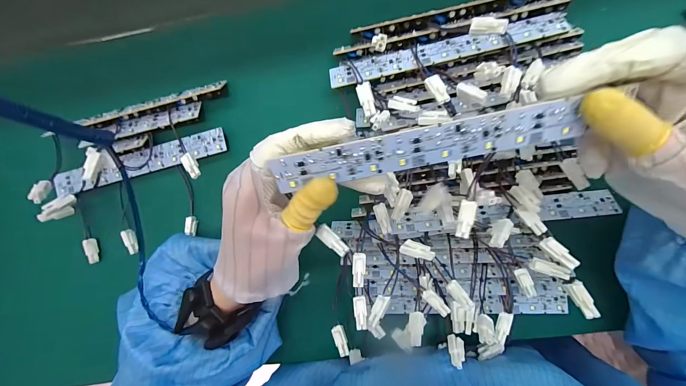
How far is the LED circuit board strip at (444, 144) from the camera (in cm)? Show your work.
Edges: (273, 173), (578, 115)
Real span: about 17.0 cm
Span in the image = sqrt((578 - 273)^2 + (173 - 115)^2) = 310 px
Focal length: about 310 px
Distance = focal length * real span / span in the image = 310 * 17.0 / 310 = 17.0 cm
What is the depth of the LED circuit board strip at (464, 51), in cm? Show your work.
Edges: (329, 78), (567, 20)
Real span: about 20.7 cm
Span in the image = sqrt((567 - 329)^2 + (78 - 20)^2) = 245 px
Distance = focal length * real span / span in the image = 310 * 20.7 / 245 = 26.2 cm
